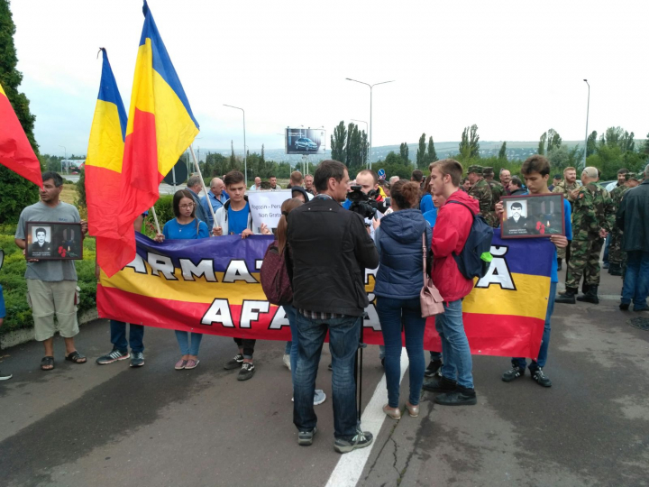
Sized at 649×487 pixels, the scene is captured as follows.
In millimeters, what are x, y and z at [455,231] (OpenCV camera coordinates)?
(1013, -94, 3676)

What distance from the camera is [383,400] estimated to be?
4.25m

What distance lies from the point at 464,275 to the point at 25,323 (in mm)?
5171

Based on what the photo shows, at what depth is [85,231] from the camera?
16.8 feet

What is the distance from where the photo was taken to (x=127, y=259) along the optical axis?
181 inches

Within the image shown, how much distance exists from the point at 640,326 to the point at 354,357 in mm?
4796

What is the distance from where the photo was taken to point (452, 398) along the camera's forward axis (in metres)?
4.17

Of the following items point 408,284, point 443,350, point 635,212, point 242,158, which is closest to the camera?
point 408,284

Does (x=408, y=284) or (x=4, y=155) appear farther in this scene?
(x=4, y=155)

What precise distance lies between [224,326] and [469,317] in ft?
8.06

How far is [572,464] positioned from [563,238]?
6.30 feet

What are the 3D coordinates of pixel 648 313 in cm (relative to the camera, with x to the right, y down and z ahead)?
(471, 102, 692)

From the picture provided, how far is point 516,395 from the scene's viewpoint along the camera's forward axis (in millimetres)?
4324

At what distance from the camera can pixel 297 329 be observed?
379cm

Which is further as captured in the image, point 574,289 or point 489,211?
point 489,211

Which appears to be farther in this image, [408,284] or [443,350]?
[443,350]

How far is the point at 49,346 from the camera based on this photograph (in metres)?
5.14

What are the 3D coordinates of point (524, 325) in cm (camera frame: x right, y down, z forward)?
(187, 76, 446)

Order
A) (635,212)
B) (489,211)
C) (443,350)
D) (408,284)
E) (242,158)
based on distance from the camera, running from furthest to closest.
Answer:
1. (242,158)
2. (489,211)
3. (635,212)
4. (443,350)
5. (408,284)

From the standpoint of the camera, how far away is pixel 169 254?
5.12 meters

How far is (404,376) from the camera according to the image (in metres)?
4.76

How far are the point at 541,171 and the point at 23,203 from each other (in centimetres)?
1248

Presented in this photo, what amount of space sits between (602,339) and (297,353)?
4.07 metres
